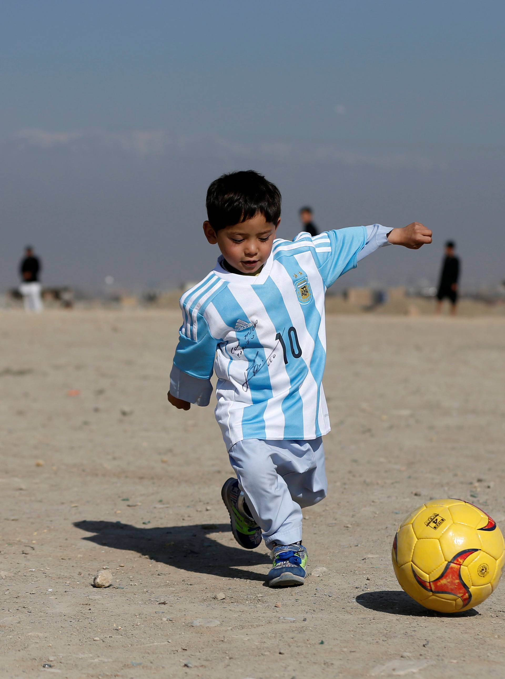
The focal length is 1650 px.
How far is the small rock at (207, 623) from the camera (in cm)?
609.4
